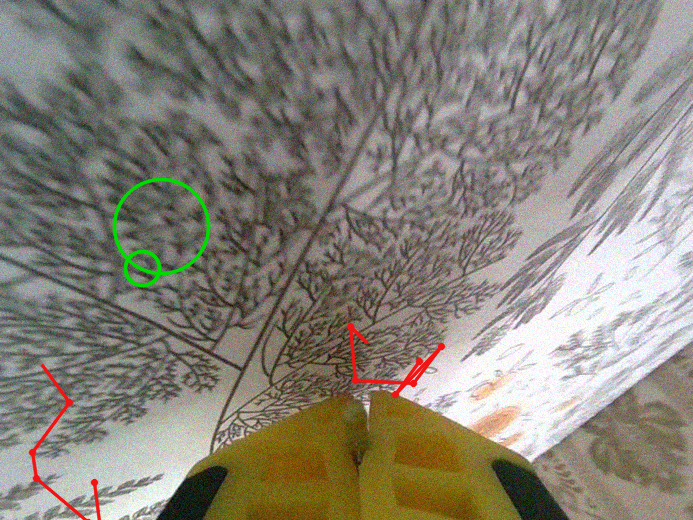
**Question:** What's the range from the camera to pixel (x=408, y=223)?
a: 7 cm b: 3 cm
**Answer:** a

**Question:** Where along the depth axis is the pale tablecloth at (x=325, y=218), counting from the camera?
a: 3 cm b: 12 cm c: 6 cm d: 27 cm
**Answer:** c

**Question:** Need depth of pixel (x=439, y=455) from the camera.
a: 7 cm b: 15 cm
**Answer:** a

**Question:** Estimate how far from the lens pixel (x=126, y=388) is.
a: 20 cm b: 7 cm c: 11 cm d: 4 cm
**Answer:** b

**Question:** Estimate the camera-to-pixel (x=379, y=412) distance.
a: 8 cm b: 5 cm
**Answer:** a

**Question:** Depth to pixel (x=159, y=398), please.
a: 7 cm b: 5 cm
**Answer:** a

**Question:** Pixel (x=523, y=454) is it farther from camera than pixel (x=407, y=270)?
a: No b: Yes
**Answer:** b

